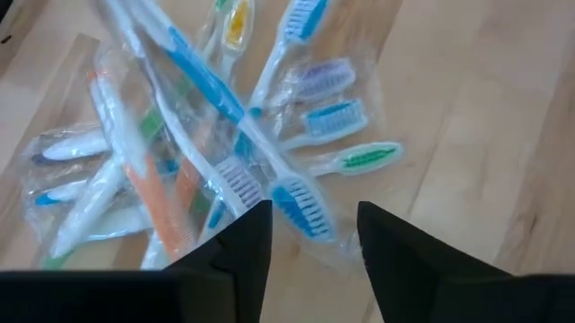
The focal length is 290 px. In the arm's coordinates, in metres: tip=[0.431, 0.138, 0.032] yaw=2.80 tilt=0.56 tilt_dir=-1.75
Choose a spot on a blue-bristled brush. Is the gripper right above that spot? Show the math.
Blue-bristled brush: pixel (296, 208)
Spot straight below the gripper: (316, 213)
Error right in the picture: about -0.009 m
Error up in the picture: about 0.002 m
Picture right, in the arm's axes = (cos(yaw), sin(yaw)) = (cos(2.80), sin(2.80)) = (-0.942, 0.335)
Picture up, in the arm's axes = (-sin(yaw), cos(yaw)) = (-0.335, -0.942)
Move = error right * picture right + error up * picture up = -0.009 * (-0.942, 0.335) + 0.002 * (-0.335, -0.942) = (0.008, -0.005) m
New position = tip + move = (0.431, 0.138) + (0.008, -0.005) = (0.439, 0.133) m
Distance to move = sqrt(0.008^2 + (-0.005)^2) = 0.009 m
Lined up (within 0.02 m)? 0.009 < 0.02, so yes
